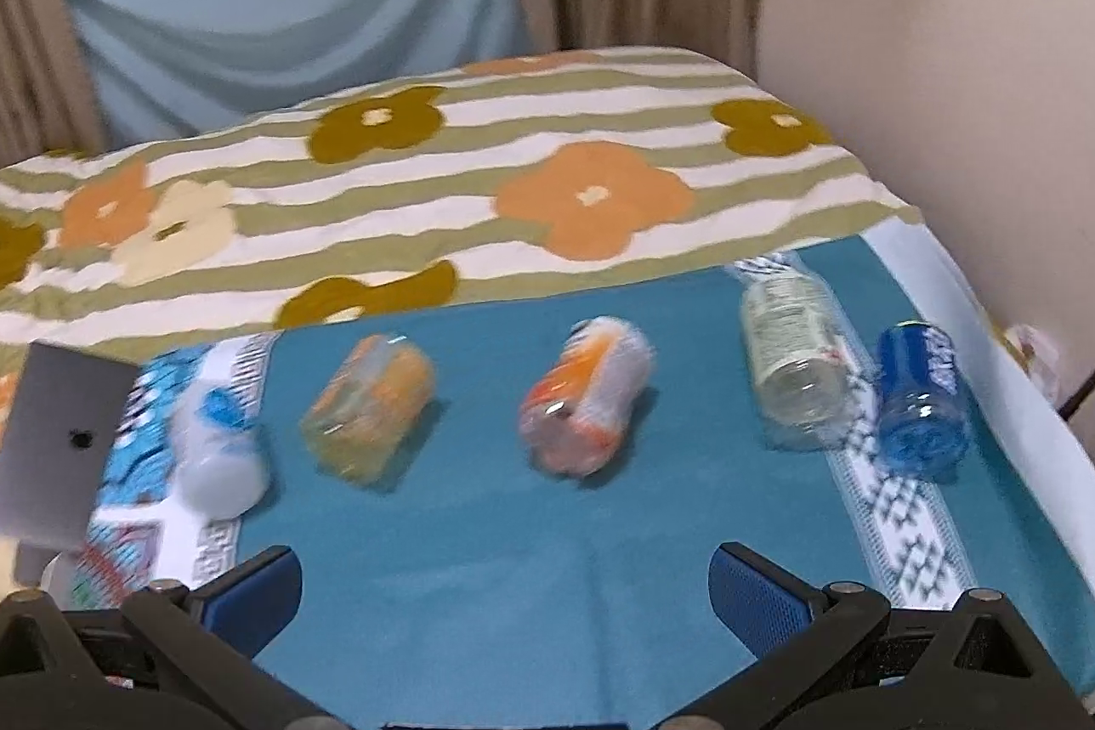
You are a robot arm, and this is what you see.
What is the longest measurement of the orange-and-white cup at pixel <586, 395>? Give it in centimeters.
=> About 10.6 centimeters.
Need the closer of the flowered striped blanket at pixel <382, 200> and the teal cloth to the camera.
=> The teal cloth.
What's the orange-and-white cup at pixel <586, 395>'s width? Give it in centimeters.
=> About 5.6 centimeters.
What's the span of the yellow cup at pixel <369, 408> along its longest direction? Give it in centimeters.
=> About 10.0 centimeters.
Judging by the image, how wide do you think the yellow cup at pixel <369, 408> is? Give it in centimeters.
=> About 6.1 centimeters.
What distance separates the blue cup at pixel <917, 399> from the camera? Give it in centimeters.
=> About 32.5 centimeters.
